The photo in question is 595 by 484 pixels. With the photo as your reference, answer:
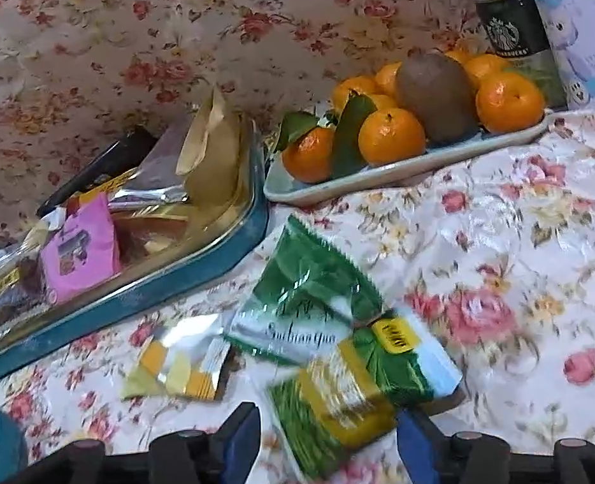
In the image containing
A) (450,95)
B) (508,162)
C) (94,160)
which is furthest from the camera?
(94,160)

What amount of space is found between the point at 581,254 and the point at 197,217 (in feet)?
0.701

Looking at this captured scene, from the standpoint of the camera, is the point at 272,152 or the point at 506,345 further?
the point at 272,152

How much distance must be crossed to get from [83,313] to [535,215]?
0.274 metres

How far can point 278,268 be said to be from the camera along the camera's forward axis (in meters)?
0.211

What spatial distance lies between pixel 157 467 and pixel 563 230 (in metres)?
0.193

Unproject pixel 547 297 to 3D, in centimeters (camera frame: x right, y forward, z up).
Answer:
(10.1, 17.3, -2.1)

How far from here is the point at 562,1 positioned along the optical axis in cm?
22.4

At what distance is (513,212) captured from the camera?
210 mm

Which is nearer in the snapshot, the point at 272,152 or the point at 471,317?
the point at 471,317

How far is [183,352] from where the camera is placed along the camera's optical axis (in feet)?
0.739

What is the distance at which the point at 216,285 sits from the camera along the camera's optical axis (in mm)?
281

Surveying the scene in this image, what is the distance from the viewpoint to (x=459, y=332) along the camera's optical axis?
7.06 inches

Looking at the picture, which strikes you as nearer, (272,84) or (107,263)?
(107,263)

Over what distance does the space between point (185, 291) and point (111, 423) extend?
0.094 meters

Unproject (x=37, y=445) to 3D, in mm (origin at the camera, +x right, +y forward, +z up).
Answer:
(-161, 238, -117)

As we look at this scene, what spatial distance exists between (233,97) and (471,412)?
0.337 meters

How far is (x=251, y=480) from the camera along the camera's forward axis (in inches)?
6.67

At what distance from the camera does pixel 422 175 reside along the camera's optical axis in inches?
10.71

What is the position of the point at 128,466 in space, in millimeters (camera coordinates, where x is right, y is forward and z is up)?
(-35, 83, -44)

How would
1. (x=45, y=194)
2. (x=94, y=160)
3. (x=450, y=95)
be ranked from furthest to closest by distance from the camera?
(x=45, y=194)
(x=94, y=160)
(x=450, y=95)

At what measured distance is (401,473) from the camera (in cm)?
14.6

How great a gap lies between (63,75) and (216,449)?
372 mm
